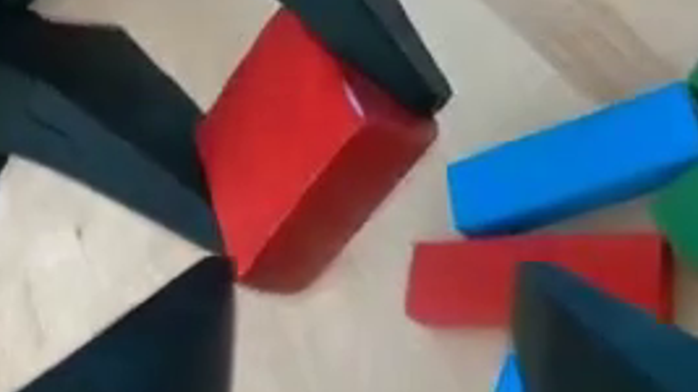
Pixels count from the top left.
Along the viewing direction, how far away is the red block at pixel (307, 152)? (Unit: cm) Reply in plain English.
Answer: The estimated depth of the red block at pixel (307, 152) from the camera is 11.4 centimetres.
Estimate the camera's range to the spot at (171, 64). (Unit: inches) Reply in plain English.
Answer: Along the camera's viewing axis, the spot at (171, 64) is 16.0 inches out.
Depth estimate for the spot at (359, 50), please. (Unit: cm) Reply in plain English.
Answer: The distance between the lens and the spot at (359, 50) is 11.8 centimetres.
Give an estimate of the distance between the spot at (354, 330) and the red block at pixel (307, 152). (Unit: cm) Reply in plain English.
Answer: Measured in 3D, the distance from the spot at (354, 330) to the red block at pixel (307, 152) is 18.2 centimetres.
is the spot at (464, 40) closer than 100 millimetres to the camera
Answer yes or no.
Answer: no
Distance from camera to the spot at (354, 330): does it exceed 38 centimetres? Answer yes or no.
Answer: no
